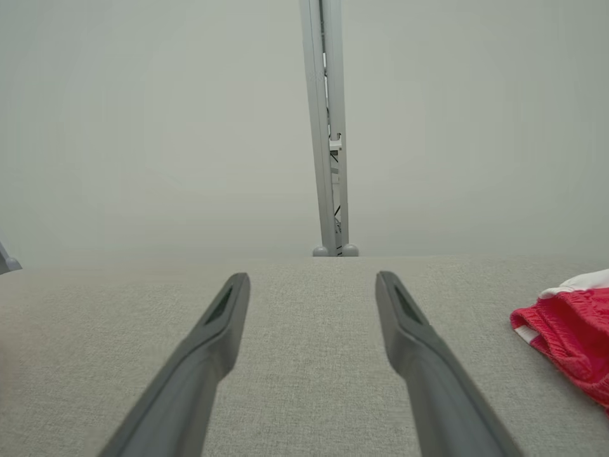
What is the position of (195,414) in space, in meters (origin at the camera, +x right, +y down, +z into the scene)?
(-0.023, 0.038, 0.061)

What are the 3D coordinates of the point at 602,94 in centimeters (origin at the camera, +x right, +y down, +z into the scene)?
(53.9, -24.4, 55.7)

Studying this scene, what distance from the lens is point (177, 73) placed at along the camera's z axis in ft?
2.16

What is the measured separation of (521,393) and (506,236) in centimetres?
56.2

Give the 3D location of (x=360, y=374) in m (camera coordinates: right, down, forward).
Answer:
(0.047, 0.124, 0.255)

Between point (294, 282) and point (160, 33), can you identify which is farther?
point (160, 33)

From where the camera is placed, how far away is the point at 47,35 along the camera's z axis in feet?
2.16

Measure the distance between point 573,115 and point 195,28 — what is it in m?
0.73

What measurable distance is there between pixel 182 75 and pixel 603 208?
3.001 ft

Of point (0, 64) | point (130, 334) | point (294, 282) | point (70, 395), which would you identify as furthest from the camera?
point (0, 64)

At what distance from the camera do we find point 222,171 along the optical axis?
28.80 inches

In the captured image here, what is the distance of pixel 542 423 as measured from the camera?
0.20 m

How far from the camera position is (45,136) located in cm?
75.4

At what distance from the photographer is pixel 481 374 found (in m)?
0.24

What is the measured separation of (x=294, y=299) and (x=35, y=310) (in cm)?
35.2

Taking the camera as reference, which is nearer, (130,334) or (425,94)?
(130,334)

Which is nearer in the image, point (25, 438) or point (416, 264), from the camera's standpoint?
point (25, 438)

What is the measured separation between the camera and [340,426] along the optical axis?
0.21 meters

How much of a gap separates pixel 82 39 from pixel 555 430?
36.90 inches

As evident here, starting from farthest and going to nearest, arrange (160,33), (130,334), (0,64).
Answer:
1. (0,64)
2. (160,33)
3. (130,334)

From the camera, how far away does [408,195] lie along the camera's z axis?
0.70m

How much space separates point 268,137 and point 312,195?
0.16m

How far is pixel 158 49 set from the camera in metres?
0.65
